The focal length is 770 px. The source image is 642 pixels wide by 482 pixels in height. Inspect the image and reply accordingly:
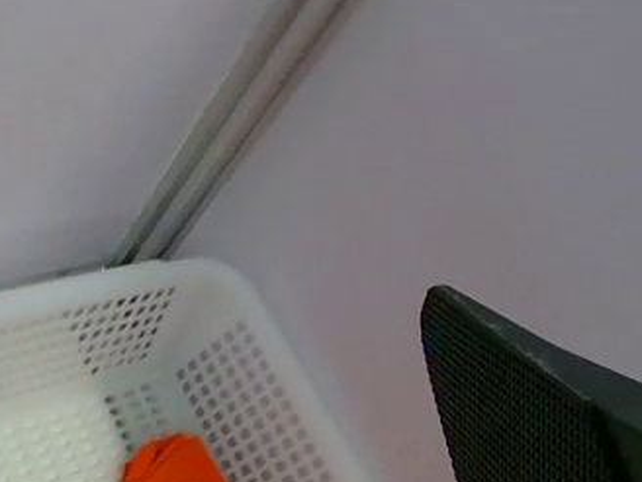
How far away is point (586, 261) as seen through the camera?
0.385m

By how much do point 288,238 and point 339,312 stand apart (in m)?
0.061

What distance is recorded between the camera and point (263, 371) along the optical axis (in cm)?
53.2

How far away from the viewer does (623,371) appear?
383 millimetres

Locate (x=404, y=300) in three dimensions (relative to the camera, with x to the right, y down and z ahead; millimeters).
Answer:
(47, 35, 464)

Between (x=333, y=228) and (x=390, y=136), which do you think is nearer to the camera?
(x=390, y=136)

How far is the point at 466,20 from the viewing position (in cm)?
40.2

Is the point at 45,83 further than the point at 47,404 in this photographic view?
No

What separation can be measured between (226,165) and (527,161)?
21.8 centimetres

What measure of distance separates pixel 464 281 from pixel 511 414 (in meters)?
0.321

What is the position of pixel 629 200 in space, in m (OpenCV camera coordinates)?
(0.137, -0.018, 0.366)

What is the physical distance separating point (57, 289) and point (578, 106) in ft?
0.999

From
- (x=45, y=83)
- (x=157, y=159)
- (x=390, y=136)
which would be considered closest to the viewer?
(x=45, y=83)

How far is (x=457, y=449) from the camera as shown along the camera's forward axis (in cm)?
14.1

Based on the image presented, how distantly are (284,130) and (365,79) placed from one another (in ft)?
0.243

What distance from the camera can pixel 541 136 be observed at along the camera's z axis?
38.7 centimetres

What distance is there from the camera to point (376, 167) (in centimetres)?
46.0

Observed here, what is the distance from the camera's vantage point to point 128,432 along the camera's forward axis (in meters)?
0.538

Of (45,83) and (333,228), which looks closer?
(45,83)

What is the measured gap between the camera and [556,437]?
102mm

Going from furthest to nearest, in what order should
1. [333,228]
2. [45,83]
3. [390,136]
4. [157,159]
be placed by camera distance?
[157,159] → [333,228] → [390,136] → [45,83]

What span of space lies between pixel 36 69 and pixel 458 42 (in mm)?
221

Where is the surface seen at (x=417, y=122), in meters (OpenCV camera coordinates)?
(0.052, -0.066, 0.434)
